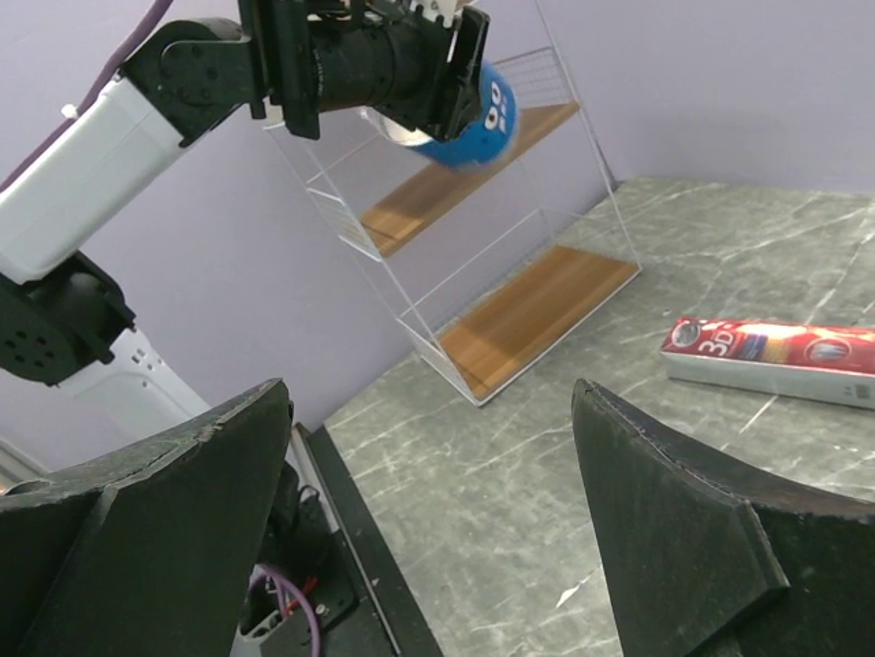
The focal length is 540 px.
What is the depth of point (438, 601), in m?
0.511
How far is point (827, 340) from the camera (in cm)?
47.1
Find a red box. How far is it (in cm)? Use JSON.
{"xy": [822, 363], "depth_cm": 45.7}
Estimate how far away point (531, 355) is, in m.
0.714
